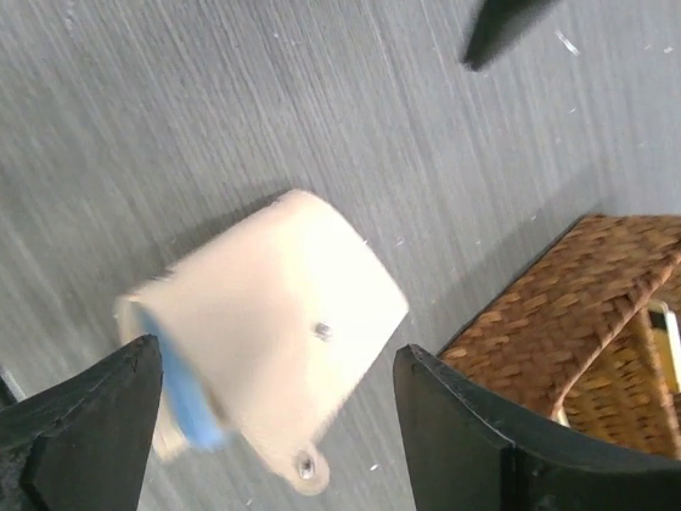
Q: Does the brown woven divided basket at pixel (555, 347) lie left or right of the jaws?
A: right
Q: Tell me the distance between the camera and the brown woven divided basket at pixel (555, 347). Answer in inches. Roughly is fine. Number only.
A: 11
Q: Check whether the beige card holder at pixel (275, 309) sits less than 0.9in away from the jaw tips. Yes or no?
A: No.
